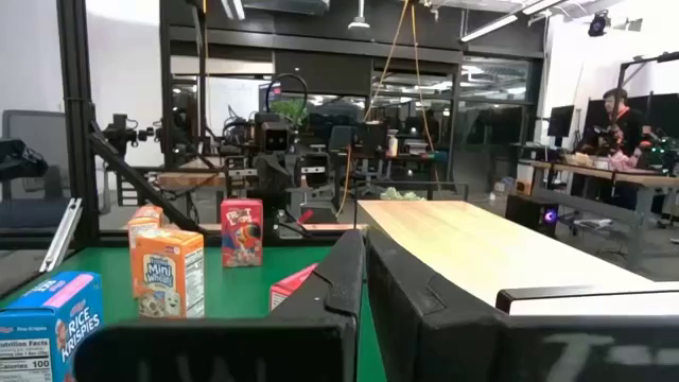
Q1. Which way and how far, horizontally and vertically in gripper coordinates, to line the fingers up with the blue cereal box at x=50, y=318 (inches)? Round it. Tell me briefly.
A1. You'd move 9 inches to the left and 5 inches down.

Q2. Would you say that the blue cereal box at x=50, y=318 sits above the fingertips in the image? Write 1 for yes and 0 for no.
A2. 0.

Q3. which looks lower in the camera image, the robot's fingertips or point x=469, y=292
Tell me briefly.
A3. In the camera image, point x=469, y=292 appears lower than the robot's fingertips.

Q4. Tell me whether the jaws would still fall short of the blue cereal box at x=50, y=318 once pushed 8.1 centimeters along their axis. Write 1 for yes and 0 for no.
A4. 1

